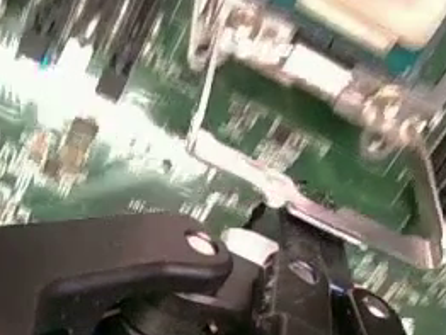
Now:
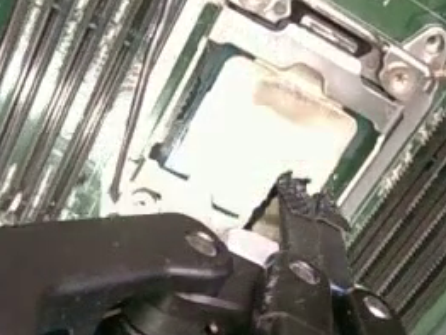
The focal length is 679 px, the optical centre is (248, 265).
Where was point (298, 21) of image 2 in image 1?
out of view
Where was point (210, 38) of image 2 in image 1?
out of view
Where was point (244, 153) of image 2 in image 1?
out of view
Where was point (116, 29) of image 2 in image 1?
out of view
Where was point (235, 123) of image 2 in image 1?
out of view
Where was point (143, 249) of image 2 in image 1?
on the gripper
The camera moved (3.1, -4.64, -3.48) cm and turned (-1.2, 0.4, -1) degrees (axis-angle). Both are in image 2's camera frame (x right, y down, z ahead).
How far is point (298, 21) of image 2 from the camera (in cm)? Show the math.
Same point in image 1: out of view, so can't triangulate
Estimated depth: about 18.1 cm
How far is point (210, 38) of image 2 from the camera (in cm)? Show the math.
Same point in image 1: out of view, so can't triangulate
Estimated depth: about 18.2 cm
